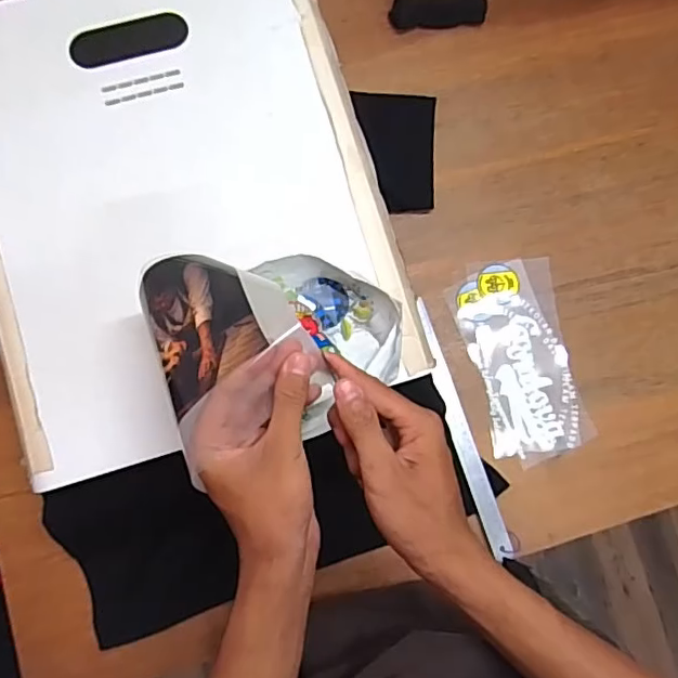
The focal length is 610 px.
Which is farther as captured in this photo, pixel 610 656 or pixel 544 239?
pixel 544 239

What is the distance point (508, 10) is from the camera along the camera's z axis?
0.87 meters

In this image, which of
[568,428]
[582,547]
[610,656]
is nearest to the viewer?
[610,656]

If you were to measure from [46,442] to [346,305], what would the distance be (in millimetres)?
315

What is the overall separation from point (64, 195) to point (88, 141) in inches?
2.44

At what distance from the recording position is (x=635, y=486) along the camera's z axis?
764mm

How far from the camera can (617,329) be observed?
2.617 feet

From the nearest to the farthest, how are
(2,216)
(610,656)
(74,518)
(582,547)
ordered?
(610,656) → (2,216) → (74,518) → (582,547)

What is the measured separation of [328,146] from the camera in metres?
0.63

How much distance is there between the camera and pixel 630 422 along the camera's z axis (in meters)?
0.78

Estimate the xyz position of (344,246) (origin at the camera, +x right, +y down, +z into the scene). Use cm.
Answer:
(0.6, -9.3, 61.6)

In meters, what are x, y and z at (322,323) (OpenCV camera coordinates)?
(-0.016, -0.015, 0.590)

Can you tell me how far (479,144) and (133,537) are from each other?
65.1 cm

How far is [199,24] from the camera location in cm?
64.4

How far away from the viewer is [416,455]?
1.250ft

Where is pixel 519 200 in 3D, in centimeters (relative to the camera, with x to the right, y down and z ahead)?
(24.0, -18.4, 81.4)

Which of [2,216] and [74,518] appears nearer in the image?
[2,216]

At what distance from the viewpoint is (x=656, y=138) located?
0.84 m

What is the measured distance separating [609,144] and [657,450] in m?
0.41

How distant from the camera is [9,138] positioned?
1.976ft

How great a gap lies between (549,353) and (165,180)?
50.8 cm

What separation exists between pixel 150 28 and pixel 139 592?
0.61m

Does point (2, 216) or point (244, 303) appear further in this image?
point (2, 216)
